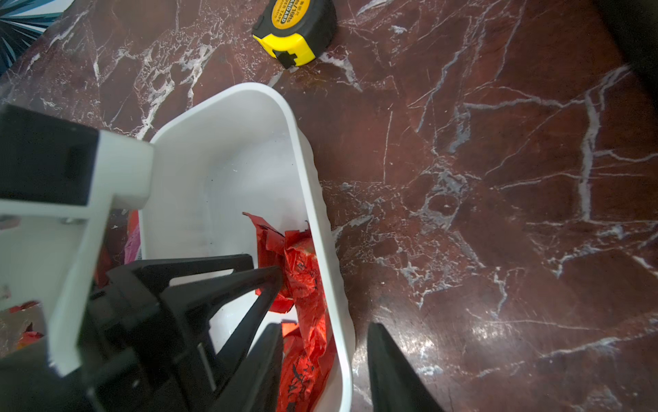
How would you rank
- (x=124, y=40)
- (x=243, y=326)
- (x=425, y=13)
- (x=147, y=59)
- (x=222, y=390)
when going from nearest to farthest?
(x=222, y=390)
(x=243, y=326)
(x=425, y=13)
(x=147, y=59)
(x=124, y=40)

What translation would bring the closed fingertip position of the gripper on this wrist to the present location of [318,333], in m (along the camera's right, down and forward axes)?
(-0.004, 0.030, 0.057)

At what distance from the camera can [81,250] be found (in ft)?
0.309

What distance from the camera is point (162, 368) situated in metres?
0.100

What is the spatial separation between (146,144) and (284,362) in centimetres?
17.5

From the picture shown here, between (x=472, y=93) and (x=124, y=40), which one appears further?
(x=124, y=40)

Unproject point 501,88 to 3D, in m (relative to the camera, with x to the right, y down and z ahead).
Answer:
(0.138, -0.082, 0.179)

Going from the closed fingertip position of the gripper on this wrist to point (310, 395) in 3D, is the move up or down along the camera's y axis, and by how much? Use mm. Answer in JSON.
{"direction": "down", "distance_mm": 82}

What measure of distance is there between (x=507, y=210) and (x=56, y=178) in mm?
252

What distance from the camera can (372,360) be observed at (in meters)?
0.088

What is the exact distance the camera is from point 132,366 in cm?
8.5

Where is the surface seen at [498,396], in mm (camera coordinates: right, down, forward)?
(124, 127, 163)

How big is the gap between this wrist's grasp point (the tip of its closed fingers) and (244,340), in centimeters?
7.4

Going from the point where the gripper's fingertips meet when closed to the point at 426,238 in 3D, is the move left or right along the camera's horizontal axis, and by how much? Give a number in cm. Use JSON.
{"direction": "right", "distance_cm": 8.3}

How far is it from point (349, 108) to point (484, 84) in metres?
0.110

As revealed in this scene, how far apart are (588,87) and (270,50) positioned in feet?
0.833

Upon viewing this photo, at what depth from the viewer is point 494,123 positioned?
179 mm

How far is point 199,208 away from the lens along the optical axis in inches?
10.15

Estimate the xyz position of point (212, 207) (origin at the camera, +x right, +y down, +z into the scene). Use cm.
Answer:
(-12.4, 0.5, 26.1)

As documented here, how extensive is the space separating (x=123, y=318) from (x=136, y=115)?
0.330 metres

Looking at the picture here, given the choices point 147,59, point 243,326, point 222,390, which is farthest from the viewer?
point 147,59

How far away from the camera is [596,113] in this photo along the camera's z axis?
0.520 feet

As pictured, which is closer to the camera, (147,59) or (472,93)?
(472,93)

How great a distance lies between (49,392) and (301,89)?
0.245m

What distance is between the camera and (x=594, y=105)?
0.522 ft

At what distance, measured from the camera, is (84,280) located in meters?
0.094

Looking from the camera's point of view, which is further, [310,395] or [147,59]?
[147,59]
